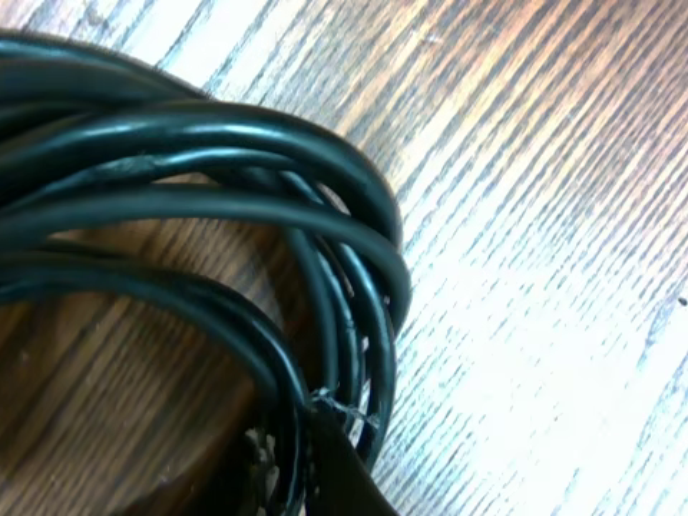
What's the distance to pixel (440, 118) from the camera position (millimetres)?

~102 millimetres.

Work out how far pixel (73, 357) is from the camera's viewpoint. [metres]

~0.093 metres.

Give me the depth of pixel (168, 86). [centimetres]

~7.2 centimetres.

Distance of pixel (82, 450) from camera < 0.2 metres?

Yes.

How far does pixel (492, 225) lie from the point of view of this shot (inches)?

~4.3 inches.

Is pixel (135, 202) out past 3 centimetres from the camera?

Yes.

